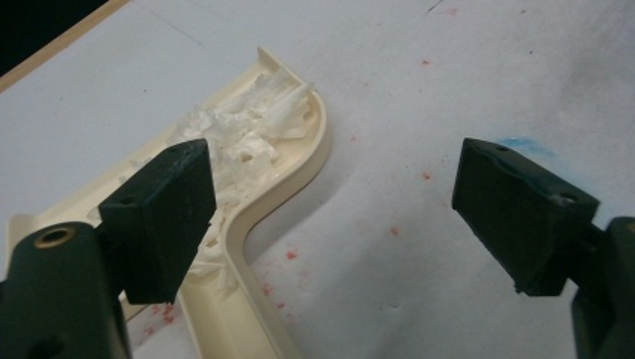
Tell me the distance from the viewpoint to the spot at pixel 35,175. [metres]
Approx. 0.225 metres
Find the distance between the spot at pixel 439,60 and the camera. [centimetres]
Approx. 17.6 centimetres
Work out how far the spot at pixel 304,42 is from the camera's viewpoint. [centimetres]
Approx. 21.6 centimetres
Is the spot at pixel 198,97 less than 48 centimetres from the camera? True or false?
True
